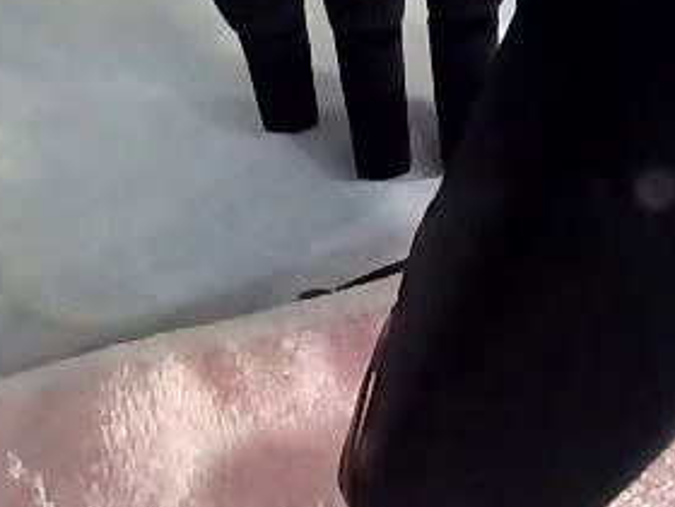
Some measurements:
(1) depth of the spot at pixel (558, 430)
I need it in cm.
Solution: approximately 6.2 cm
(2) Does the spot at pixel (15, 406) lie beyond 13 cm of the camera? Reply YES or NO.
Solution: YES
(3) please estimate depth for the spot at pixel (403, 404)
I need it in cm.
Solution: approximately 6.8 cm
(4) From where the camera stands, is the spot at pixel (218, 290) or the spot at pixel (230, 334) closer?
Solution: the spot at pixel (230, 334)
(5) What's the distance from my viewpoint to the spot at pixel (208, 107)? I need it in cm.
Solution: approximately 22.1 cm
